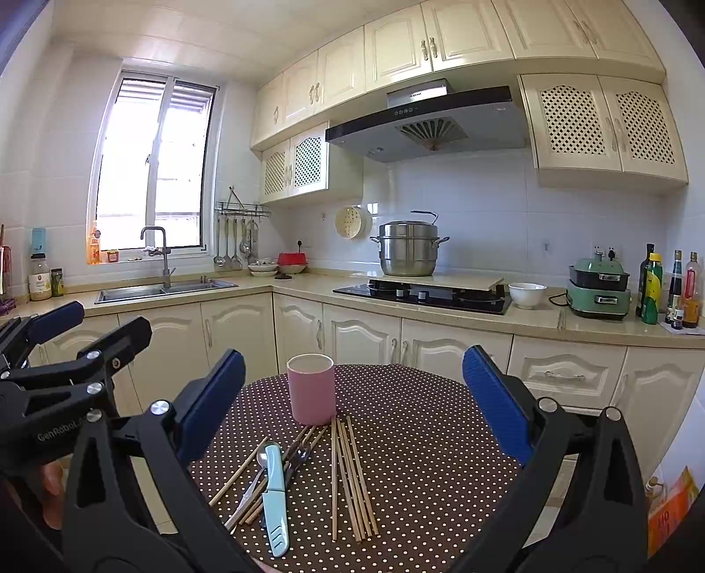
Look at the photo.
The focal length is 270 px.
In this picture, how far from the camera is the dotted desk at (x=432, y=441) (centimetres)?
37.0 centimetres
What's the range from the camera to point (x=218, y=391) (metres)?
0.082 metres
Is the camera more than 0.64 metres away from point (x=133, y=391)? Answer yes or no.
Yes
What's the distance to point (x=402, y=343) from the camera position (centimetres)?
94.0 centimetres
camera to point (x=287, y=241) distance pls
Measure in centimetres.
210.5 centimetres
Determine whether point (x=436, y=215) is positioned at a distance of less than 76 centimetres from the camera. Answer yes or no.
No
